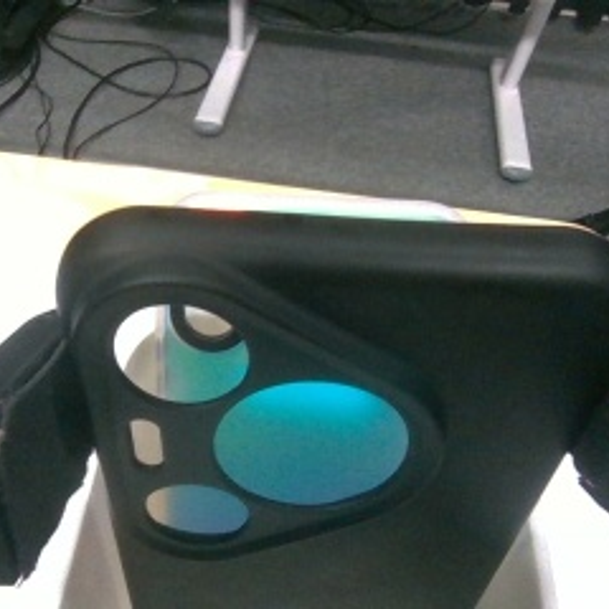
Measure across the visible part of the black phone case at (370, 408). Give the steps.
Real size ~ 7.2 cm
Edge pixels: (90, 408), (592, 408)
Apparent size = 592 - 90 = 502 px
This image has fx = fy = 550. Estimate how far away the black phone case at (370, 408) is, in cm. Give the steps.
Depth = focal length * real size / apparent size = 550 * 7.2 / 502 = 7.9 cm
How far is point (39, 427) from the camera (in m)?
0.075
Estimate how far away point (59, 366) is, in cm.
7.9
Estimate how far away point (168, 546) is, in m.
0.092
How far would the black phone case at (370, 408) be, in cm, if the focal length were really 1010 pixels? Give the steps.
Depth = focal length * real size / apparent size = 1010 * 7.2 / 502 = 14.5 cm
